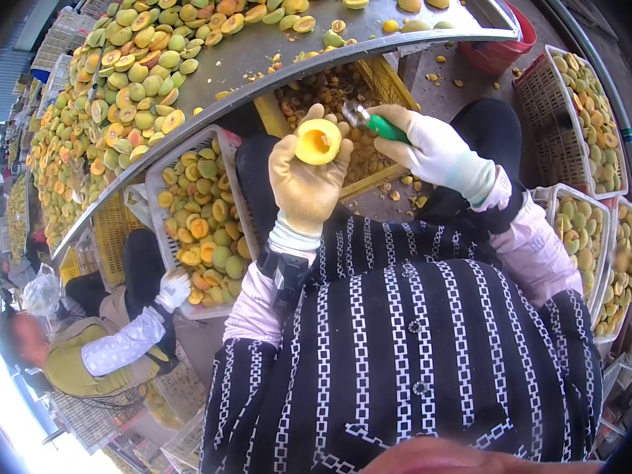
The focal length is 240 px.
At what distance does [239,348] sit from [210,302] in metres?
0.551

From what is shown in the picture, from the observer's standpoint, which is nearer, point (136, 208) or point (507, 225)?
point (507, 225)

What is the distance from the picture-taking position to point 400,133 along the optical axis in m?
0.233

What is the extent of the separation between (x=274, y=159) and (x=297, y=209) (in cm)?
6.4

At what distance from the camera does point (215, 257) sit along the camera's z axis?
0.664 metres

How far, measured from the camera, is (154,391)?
91.0 centimetres

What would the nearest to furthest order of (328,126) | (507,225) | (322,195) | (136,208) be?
(507,225)
(328,126)
(322,195)
(136,208)

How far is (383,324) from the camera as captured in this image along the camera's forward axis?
0.193m

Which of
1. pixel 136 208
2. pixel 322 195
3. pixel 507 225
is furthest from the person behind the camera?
pixel 136 208

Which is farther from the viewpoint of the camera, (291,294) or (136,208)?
(136,208)

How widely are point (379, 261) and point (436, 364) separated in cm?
17.4

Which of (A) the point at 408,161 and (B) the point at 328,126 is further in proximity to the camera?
(B) the point at 328,126

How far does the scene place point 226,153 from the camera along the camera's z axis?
0.582 metres

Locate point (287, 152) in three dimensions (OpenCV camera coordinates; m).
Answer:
(-0.032, -0.096, 0.263)

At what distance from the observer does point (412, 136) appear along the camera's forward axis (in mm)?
224

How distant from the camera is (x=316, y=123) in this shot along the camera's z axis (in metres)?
0.264

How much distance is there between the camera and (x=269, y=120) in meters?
0.564

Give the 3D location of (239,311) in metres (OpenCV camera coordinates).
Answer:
(-0.102, 0.099, 0.301)

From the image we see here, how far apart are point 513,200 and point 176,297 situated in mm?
835

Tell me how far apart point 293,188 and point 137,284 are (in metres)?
0.704

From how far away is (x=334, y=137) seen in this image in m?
0.267

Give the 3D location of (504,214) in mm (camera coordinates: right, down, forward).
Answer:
(201, -24, 200)

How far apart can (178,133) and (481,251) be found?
620mm
